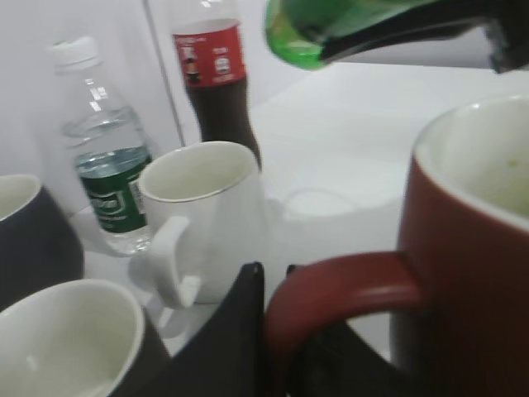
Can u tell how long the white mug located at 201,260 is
11.9 centimeters
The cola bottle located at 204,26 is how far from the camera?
34.2 centimeters
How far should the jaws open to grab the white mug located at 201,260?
7.8 centimeters
